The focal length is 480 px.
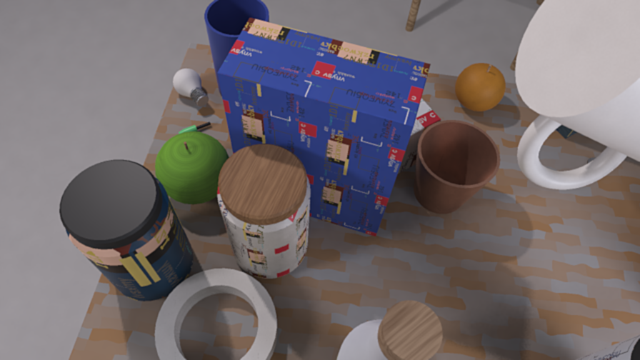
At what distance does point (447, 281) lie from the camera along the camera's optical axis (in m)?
0.49

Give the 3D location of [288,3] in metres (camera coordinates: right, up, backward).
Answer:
(-0.115, 0.636, -1.734)

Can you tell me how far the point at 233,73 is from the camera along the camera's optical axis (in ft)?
1.21

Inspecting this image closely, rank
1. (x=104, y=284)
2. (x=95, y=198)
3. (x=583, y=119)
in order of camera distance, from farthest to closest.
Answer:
(x=104, y=284) > (x=95, y=198) > (x=583, y=119)

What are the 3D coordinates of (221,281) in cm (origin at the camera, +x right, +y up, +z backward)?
(-9.4, -9.7, -46.0)

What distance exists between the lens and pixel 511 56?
5.401ft

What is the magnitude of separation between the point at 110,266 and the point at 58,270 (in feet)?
3.10

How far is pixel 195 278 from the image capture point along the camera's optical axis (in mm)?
460

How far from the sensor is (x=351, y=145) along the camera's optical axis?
1.292 feet

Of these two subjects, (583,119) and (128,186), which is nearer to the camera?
(583,119)

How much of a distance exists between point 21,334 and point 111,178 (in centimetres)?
95.9

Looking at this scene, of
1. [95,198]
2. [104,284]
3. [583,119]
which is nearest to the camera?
[583,119]

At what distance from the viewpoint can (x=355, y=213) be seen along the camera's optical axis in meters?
0.49

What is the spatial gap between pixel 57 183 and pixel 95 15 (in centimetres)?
67.7

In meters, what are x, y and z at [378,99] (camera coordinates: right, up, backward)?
(0.044, 0.061, -0.362)

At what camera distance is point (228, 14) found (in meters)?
0.56

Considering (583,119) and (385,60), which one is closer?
(583,119)

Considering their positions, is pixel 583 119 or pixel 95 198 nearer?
pixel 583 119

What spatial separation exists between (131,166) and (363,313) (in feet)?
0.84

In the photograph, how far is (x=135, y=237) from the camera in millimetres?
365

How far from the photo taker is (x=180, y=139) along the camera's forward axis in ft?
1.60

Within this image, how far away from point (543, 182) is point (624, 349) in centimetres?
16.6

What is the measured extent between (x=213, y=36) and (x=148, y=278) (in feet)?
0.86
